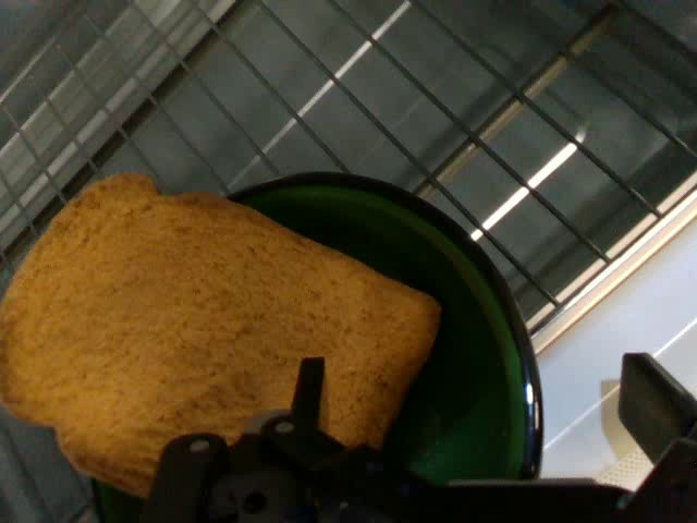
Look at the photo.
camera-to-spot at pixel (117,229) distance (cm): 21.9
camera-to-spot at pixel (251,330) distance (cm): 22.3
camera-to-spot at pixel (478,68) distance (cm): 30.2
camera-to-spot at pixel (437,411) distance (cm): 22.1
camera-to-spot at pixel (671,214) distance (cm): 23.9
camera-to-spot at pixel (464,349) distance (cm): 21.3
distance from the spot at pixel (362,271) to the spot at pixel (117,229) (cm): 8.3
